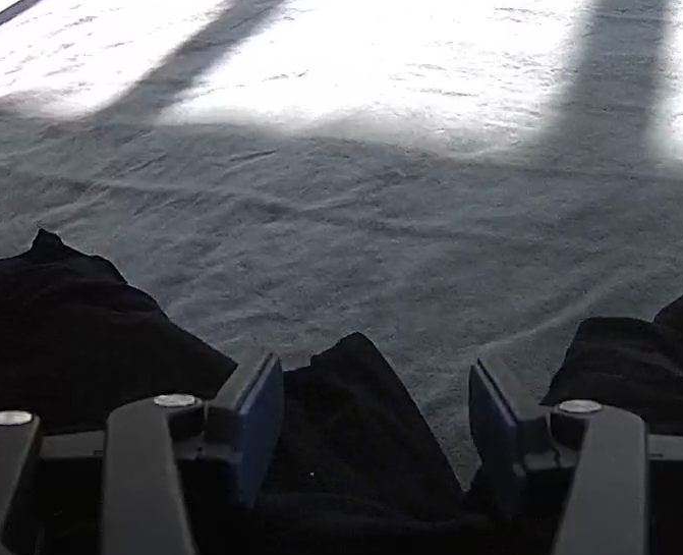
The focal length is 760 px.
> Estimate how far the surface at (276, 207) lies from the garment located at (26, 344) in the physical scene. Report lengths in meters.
~0.149 meters
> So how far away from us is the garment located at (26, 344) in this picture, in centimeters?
That's 22.2 centimeters.
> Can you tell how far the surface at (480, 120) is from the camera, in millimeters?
Its depth is about 366 millimeters.
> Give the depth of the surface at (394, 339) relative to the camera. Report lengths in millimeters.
I'd estimate 266 millimeters.
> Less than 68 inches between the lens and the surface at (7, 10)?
Yes
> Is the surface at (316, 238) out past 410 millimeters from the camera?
No
